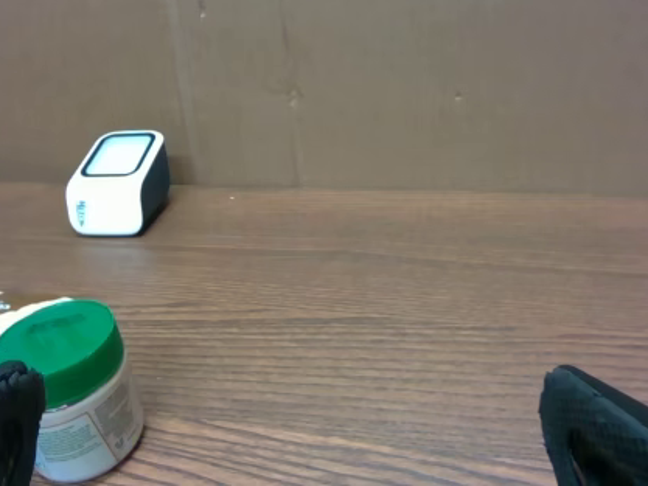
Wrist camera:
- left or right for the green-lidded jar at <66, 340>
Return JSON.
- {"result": "left"}
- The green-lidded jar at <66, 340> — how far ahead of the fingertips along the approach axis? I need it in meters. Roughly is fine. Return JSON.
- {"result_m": 0.15}
